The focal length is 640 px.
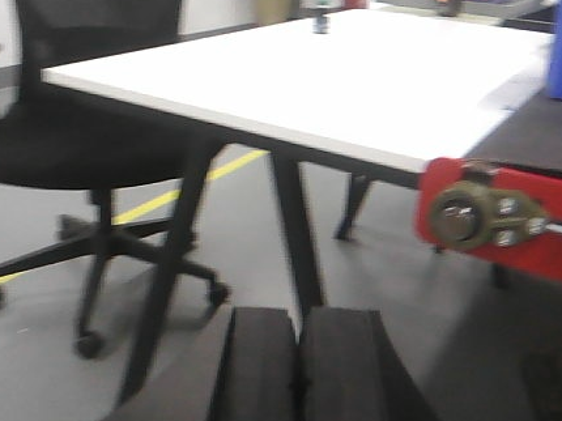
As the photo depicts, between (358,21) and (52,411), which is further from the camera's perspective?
(358,21)

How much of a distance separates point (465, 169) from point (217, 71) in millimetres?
572

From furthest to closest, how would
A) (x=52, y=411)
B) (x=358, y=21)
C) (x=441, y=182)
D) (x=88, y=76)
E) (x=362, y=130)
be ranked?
(x=358, y=21) → (x=52, y=411) → (x=88, y=76) → (x=362, y=130) → (x=441, y=182)

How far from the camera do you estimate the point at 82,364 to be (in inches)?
59.51

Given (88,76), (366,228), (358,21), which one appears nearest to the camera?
(88,76)

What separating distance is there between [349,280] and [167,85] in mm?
1076

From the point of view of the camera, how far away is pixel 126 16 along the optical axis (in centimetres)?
170.6

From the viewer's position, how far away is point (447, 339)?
5.512 ft

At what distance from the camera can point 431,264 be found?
80.67 inches

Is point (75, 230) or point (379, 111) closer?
point (379, 111)

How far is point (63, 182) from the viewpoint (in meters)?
1.41

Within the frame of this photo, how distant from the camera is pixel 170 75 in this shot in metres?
1.07

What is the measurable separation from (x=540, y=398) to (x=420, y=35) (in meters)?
0.88

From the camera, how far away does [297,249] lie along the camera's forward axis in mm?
1011

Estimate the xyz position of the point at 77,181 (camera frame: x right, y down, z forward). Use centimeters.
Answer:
(-44.4, -6.4, 141.7)

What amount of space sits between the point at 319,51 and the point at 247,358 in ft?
4.10

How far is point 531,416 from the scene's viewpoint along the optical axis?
1.44 metres

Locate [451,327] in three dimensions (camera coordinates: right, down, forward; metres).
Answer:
(0.456, 0.314, 1.734)

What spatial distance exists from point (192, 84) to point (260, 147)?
0.715 ft

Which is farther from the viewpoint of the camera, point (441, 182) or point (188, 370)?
point (441, 182)

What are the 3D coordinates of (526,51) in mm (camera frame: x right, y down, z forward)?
(501, -325, 1330)

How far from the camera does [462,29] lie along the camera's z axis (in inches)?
64.63

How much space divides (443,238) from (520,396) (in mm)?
1025
